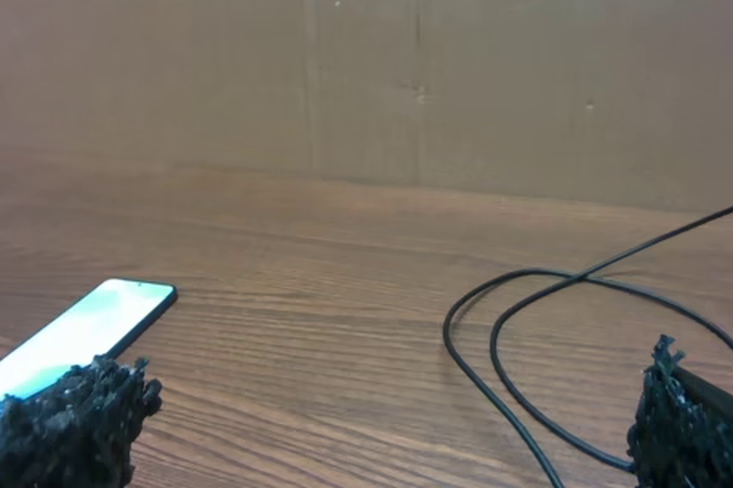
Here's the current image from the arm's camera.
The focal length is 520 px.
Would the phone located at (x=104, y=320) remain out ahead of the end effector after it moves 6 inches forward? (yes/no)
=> Yes
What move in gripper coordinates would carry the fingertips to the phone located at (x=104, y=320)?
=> You'd move 9.2 inches to the left, 7.5 inches down and 10.3 inches forward.
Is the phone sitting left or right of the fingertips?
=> Easy: left.
